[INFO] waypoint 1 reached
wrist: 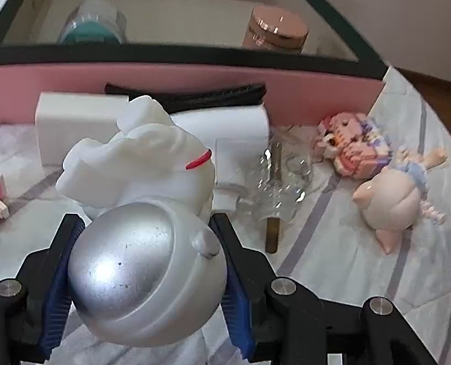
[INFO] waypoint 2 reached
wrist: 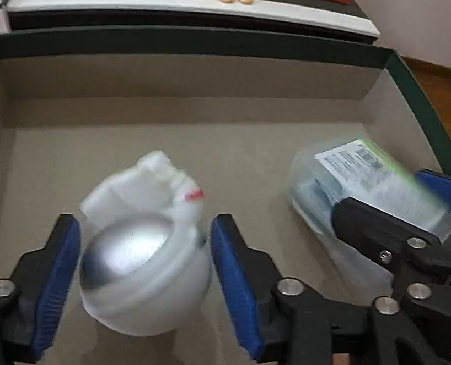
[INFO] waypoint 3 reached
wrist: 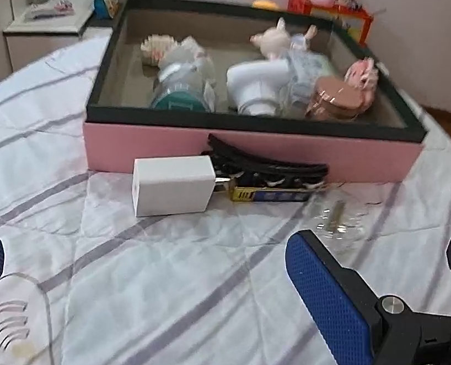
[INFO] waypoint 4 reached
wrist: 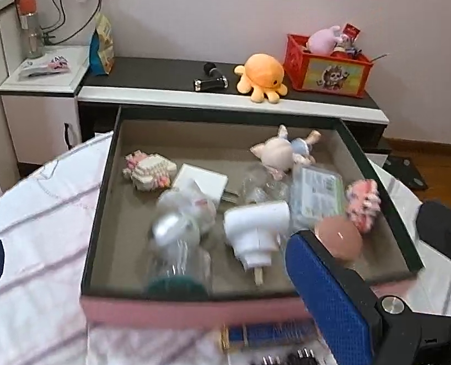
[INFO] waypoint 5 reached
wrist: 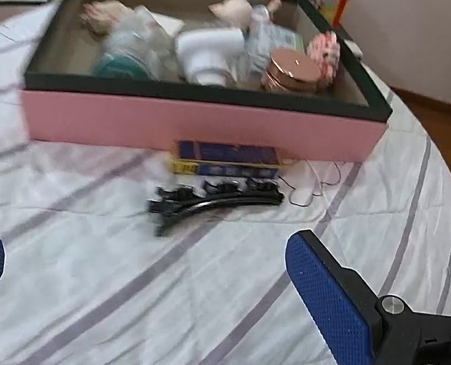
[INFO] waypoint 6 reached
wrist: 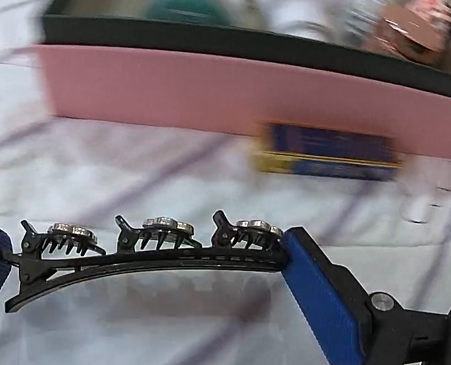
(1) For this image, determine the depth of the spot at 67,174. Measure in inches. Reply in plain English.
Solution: That's 5.4 inches.
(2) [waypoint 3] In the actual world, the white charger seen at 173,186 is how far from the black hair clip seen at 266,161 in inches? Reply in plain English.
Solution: 2.8 inches
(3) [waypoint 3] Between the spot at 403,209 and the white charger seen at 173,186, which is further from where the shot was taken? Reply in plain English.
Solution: The spot at 403,209 is farther.
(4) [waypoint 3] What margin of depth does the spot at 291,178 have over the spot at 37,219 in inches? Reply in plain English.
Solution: I'd say 1.9 inches.
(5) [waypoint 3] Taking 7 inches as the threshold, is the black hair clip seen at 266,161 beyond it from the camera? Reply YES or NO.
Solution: YES.
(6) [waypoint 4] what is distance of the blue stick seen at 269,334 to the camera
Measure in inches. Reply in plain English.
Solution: It's about 9.8 inches away.
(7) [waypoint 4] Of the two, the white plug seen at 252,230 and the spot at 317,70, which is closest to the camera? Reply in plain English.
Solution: The white plug seen at 252,230, by the look of it.
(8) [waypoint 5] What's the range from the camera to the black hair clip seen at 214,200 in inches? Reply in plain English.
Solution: I'd estimate 8.6 inches.
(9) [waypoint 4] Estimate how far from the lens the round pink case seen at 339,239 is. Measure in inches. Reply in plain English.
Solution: Somewhere near 10.8 inches.
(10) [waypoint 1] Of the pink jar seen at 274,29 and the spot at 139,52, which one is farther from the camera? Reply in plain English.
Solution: The pink jar seen at 274,29, by depth.
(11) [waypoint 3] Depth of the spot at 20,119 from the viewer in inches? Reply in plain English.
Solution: 10.0 inches from the camera.
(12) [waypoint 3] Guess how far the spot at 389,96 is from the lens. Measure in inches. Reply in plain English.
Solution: Maybe 12.2 inches.
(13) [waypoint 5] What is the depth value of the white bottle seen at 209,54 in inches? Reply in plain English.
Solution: 10.0 inches, roughly.
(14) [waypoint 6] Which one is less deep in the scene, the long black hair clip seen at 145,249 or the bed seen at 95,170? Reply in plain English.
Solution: That's the long black hair clip.
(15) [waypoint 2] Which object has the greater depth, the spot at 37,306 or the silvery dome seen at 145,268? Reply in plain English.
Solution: That would be the silvery dome seen at 145,268.
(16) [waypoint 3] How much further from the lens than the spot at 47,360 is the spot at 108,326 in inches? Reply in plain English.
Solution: By about 0.9 inches.
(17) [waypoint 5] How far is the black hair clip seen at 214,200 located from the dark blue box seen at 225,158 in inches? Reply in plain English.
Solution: Around 1.3 inches, point to point.
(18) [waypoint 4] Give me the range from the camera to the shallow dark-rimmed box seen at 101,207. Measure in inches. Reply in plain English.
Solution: Close to 10.5 inches.
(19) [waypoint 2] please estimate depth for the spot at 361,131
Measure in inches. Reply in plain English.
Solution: The depth is 9.7 inches.
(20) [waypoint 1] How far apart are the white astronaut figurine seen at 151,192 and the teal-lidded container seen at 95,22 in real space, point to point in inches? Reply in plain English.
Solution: The distance is about 4.5 inches.
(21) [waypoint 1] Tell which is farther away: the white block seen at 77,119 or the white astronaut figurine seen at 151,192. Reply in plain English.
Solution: It would be the white block.
